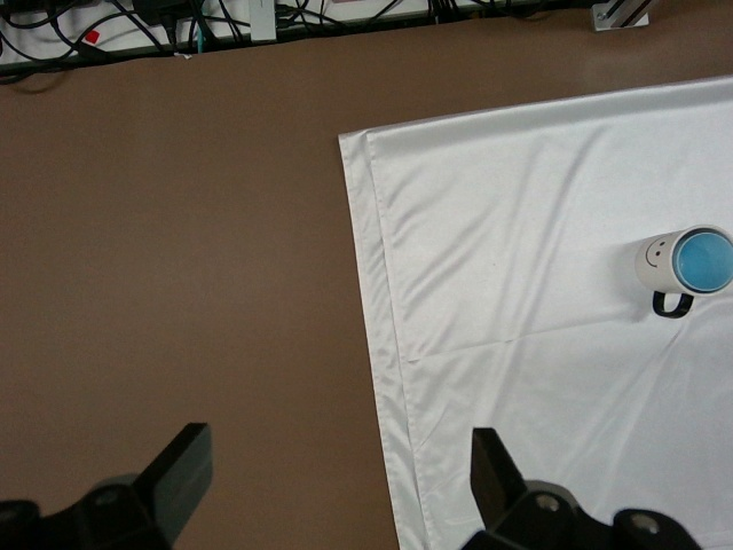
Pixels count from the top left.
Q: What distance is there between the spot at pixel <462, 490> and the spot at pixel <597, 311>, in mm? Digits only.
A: 334
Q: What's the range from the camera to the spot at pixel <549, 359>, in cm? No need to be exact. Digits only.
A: 66
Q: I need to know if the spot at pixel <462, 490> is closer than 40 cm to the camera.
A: no
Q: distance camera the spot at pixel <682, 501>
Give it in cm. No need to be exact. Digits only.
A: 65
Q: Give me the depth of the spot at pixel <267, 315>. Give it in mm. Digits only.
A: 664
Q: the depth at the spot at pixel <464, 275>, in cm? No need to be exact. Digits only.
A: 66
